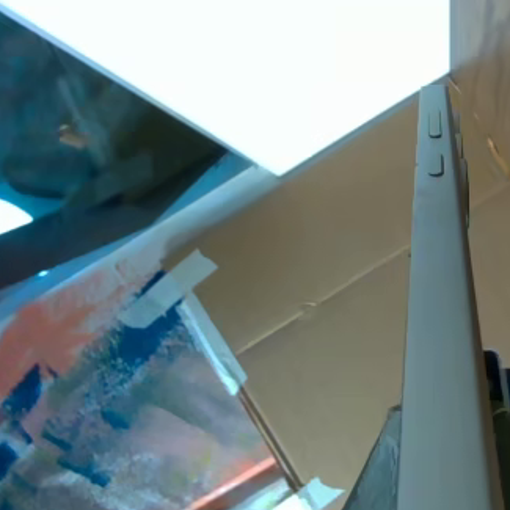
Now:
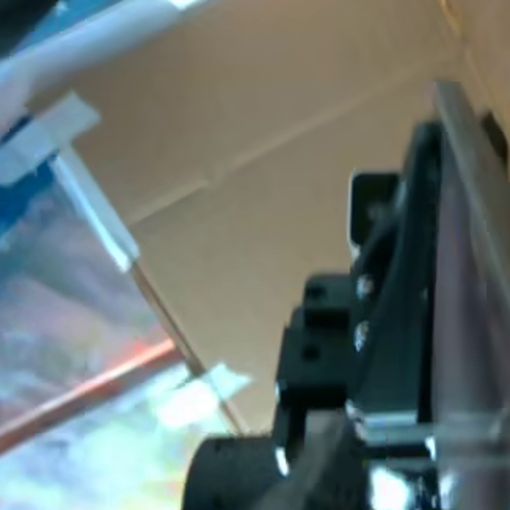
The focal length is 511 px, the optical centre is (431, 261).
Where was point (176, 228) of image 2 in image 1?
[276, 355]
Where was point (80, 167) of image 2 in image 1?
[200, 308]
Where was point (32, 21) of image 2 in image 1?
[170, 200]
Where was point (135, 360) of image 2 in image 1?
[241, 476]
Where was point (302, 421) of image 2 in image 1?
moved
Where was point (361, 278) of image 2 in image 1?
moved
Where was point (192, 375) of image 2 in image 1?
[291, 490]
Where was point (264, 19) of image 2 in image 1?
[345, 177]
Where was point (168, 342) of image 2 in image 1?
[271, 459]
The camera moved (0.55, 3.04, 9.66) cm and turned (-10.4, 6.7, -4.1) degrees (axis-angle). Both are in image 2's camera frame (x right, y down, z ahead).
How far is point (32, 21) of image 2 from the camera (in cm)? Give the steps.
In image 1: (170, 200)
Lens distortion: too large to triangulate
Depth ≈ 68.4 cm
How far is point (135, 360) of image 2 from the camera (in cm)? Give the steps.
In image 1: (241, 476)
Lens distortion: small
Without the rotation = (241, 476) rotated by (10.4, -6.7, 4.1) degrees = (171, 366)
Disparity in x = 171 - 135 = 36 px
Pixels from centre = 171 - 431 = -260 px
Depth = (focal length * move right - pixels from centre * move ahead) / disparity = (511 * 0.55 - (-260) * 9.66) / 36 = (281.05 - (-2511.6)) / 36 = 2792.65 / 36 = 77.6 cm
